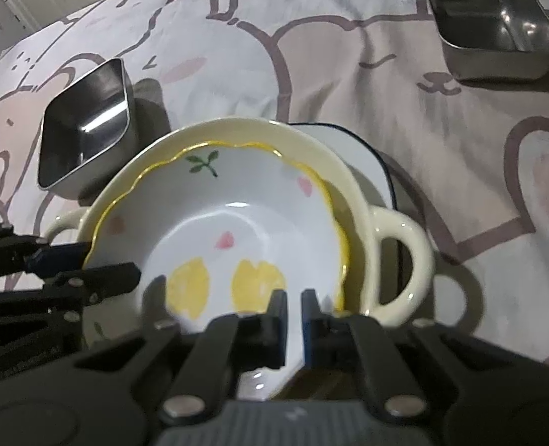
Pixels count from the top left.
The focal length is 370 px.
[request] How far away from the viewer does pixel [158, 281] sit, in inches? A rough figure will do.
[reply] The distance from the camera to pixel [158, 281] is 9 in.
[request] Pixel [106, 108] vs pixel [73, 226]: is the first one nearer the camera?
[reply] no
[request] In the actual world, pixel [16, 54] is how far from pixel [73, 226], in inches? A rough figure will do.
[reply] Straight-line distance, pixel [16, 54] to pixel [73, 226]: 26 in.
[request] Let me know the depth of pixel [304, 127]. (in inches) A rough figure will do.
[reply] The distance between the lens and pixel [304, 127] is 9 in.
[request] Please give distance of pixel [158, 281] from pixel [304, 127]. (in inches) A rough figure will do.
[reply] Pixel [158, 281] and pixel [304, 127] sit about 5 in from each other.
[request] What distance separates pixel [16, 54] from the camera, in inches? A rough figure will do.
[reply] In camera coordinates, pixel [16, 54] has a depth of 24 in.
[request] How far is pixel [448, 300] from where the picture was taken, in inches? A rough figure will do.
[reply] The camera is separated from pixel [448, 300] by 8 in.
